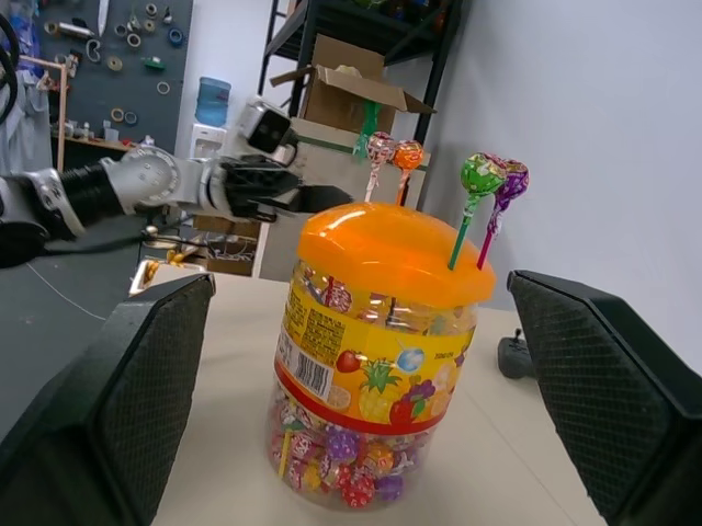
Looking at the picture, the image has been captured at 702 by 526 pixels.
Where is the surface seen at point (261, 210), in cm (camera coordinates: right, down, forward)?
(-8.3, -5.1, 43.0)

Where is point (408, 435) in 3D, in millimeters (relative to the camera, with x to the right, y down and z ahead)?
(46, 127, 314)

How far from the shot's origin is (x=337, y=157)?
1154 millimetres

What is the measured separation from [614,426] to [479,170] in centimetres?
22.7

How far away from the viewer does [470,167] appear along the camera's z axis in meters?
0.28

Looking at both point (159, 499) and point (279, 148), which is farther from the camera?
point (279, 148)

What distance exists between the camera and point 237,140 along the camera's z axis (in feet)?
1.39

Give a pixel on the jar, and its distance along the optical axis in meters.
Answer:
[373, 363], 0.290 meters

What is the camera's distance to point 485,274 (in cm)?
30.8

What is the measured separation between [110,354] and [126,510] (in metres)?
0.02

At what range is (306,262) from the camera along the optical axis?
31.0 cm

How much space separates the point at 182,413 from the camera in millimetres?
82

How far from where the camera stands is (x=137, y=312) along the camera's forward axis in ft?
0.24

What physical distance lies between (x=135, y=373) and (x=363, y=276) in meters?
0.22

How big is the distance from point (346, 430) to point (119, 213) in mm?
292

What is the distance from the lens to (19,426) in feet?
0.18

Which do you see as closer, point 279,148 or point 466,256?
point 466,256

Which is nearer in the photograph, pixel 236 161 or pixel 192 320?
pixel 192 320
